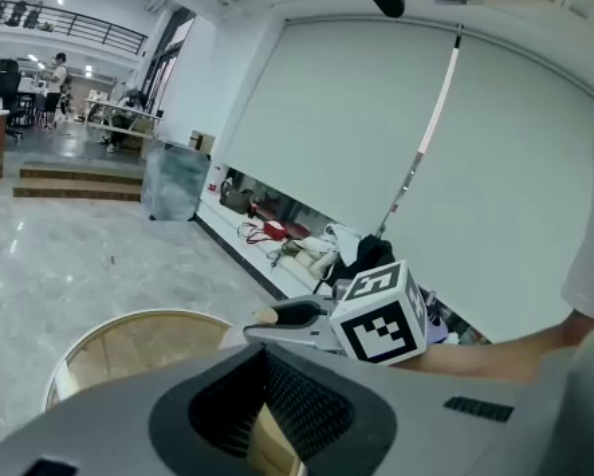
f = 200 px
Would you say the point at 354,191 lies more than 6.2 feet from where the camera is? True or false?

false

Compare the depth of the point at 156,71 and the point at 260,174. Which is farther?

point at 156,71

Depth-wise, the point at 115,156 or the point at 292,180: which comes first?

point at 292,180

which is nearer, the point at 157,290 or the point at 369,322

point at 369,322

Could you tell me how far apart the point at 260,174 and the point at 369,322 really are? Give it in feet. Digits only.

6.2

